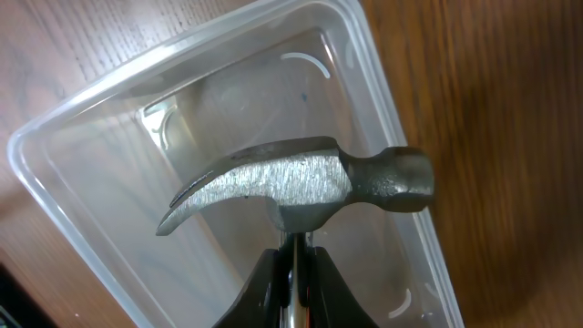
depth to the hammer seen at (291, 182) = 6.9cm
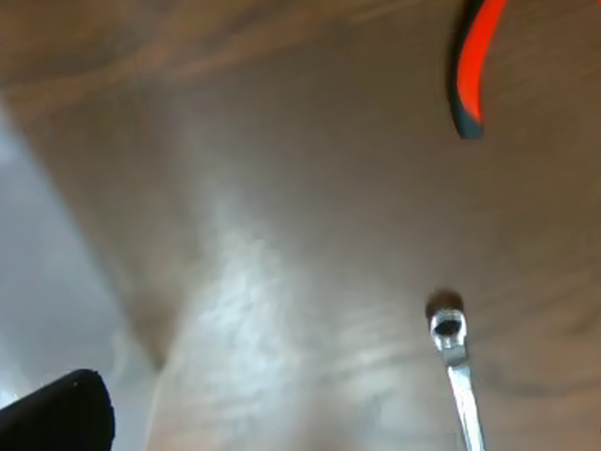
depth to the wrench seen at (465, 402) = 27.9cm
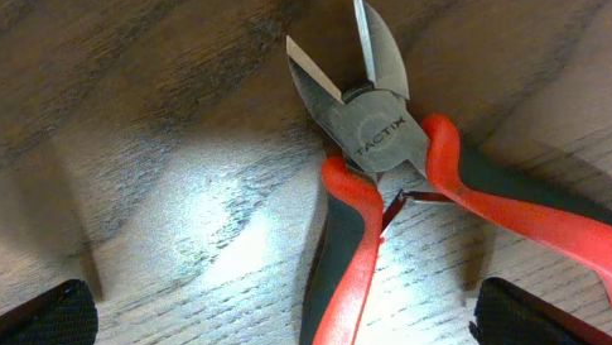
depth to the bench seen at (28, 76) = 7.2cm
